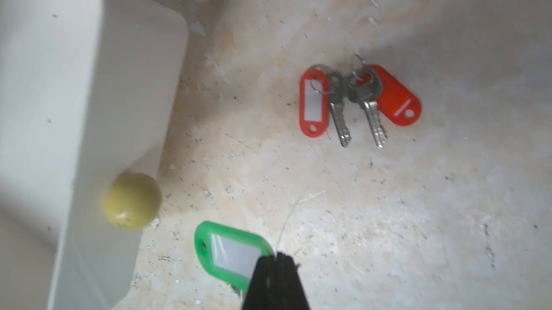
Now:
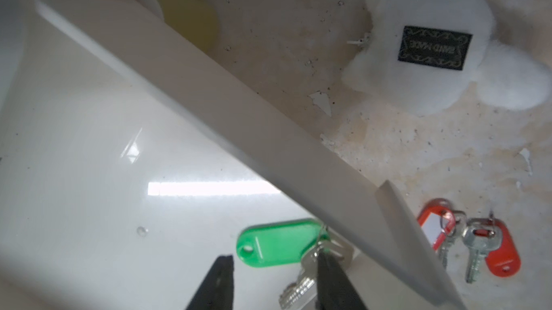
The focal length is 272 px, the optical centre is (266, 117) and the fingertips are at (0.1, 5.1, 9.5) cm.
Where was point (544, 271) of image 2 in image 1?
[453, 100]
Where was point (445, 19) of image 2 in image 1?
out of view
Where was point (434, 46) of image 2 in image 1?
out of view
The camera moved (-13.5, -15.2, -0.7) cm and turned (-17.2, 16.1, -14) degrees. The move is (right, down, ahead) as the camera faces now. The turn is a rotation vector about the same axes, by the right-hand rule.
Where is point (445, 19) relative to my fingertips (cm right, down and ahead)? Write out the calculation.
Same point in image 1: out of view, so can't triangulate
Depth by eye ≈ 13.6 cm
Right of the camera ≈ 8.9 cm
Down from the camera ≈ -4.5 cm
From the fingertips = (right, down, depth) − fingertips = (8.9, -4.5, 13.6) − (0.1, 5.1, 9.5) = (8.8, -9.6, 4.1) cm
Is that point where the fingertips would close? no
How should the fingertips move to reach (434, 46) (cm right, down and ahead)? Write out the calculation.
Same point in image 1: out of view, so can't triangulate
Depth by eye ≈ 13.8 cm
Right of the camera ≈ 8.5 cm
Down from the camera ≈ -3.3 cm
From the fingertips = (right, down, depth) − fingertips = (8.5, -3.3, 13.8) − (0.1, 5.1, 9.5) = (8.4, -8.4, 4.3) cm
Is that point where the fingertips would close? no
